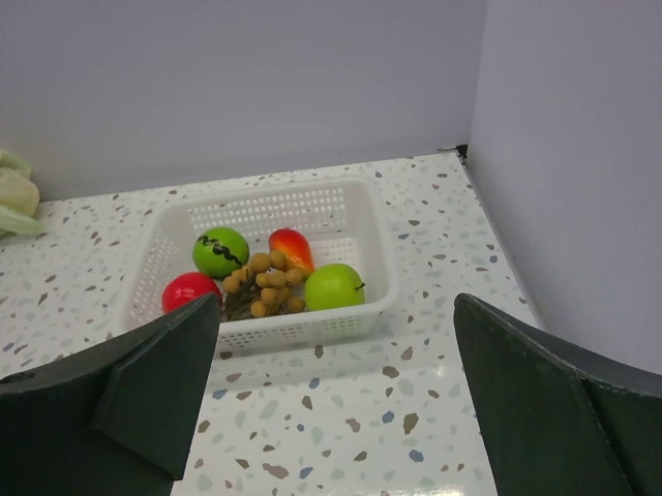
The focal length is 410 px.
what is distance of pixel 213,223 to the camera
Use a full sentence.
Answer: From the lens, pixel 213,223 is about 25.7 in away.
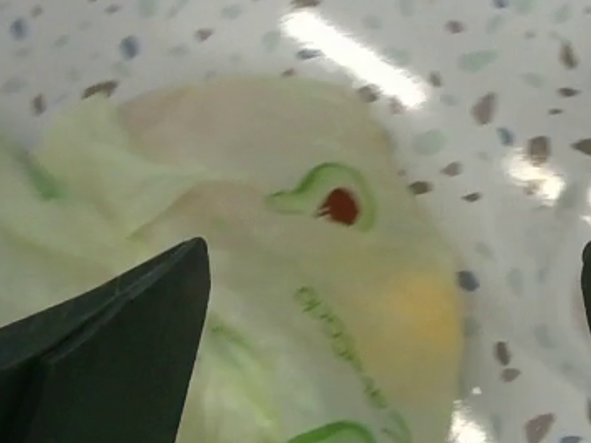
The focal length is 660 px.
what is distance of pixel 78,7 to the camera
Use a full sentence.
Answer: From the lens, pixel 78,7 is about 18.4 in away.
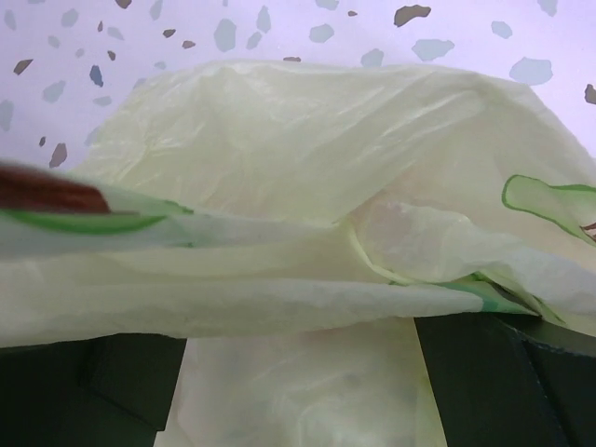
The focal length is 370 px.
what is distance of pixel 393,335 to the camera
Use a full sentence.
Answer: From the lens, pixel 393,335 is about 6.9 in away.
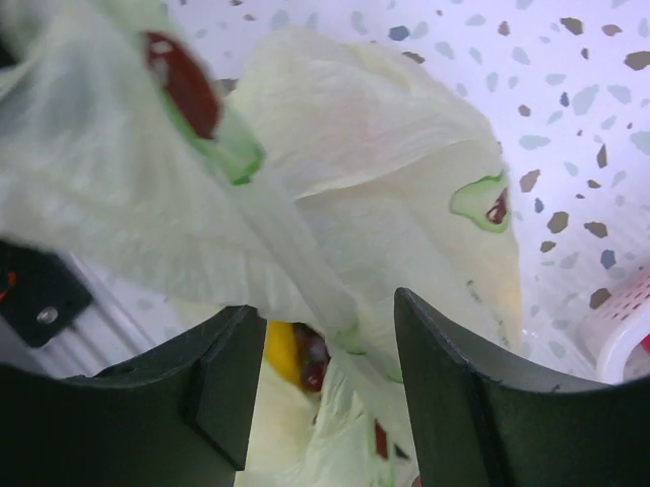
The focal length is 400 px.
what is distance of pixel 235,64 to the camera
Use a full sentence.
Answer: From the lens, pixel 235,64 is about 12.8 in away.
